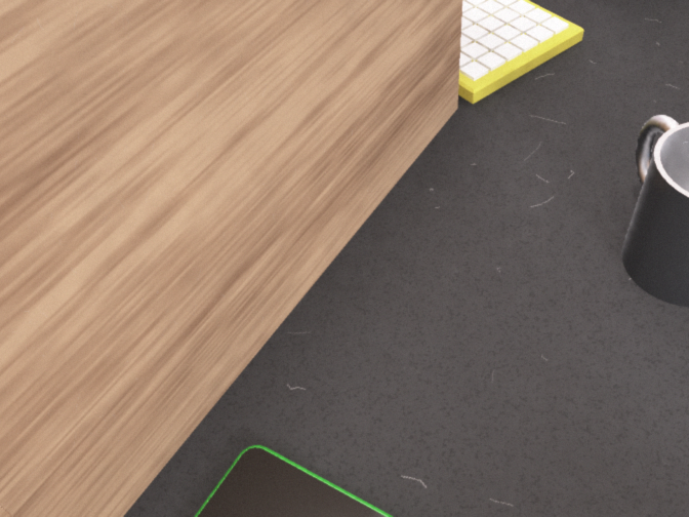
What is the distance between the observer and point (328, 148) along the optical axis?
40.3cm

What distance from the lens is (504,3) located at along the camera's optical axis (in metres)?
0.618

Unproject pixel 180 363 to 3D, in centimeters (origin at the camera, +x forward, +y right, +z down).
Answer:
(35.7, -8.1, 5.2)

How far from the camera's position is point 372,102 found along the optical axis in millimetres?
428

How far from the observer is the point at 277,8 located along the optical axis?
316 millimetres

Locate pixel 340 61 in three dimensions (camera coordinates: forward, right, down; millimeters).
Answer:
(378, -2, -105)

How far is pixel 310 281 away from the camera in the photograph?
0.446 m

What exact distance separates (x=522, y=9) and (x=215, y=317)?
410 mm

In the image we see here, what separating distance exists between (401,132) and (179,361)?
0.724 ft

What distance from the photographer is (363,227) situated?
481mm

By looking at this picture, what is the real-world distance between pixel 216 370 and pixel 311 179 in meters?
0.118

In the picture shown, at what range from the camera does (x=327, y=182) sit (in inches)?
16.41

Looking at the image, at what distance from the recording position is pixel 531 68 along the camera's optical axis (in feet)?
1.891

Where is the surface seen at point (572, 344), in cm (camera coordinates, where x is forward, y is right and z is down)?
(40.7, 13.3, 5.0)

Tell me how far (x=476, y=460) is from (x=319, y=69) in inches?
8.57

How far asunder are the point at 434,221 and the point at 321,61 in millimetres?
157

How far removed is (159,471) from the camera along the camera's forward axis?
0.378 m
